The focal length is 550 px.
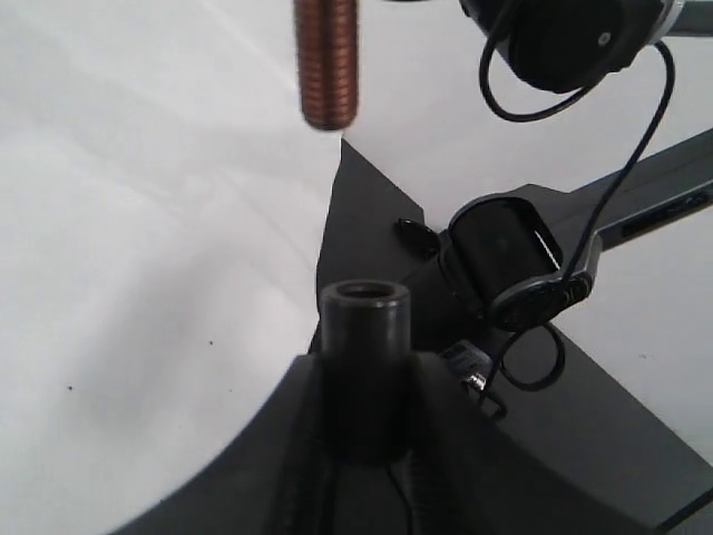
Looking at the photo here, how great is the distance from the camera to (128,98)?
431 mm

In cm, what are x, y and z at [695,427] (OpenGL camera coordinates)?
(56.0, -30.4, -91.9)

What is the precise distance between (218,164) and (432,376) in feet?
1.30

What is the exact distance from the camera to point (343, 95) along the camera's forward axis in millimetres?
133

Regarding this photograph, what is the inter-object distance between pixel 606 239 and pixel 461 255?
108 mm

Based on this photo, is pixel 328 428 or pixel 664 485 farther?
pixel 664 485

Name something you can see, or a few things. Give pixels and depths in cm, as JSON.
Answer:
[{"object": "upright sleeve", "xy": [365, 347], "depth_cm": 10.3}]

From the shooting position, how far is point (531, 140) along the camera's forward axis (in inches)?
27.67

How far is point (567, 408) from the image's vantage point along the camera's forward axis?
69.7cm

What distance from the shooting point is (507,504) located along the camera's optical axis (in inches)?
2.55

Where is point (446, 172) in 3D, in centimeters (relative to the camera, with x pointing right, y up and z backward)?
(12.0, 9.7, -74.4)

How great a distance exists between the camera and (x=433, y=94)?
0.70 meters

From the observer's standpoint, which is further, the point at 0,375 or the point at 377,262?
the point at 377,262

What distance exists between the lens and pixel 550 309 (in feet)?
1.36

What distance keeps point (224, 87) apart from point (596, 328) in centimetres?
66.4

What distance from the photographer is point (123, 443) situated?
10.27 inches

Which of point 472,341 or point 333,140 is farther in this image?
point 333,140

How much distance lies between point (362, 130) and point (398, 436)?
2.164 feet
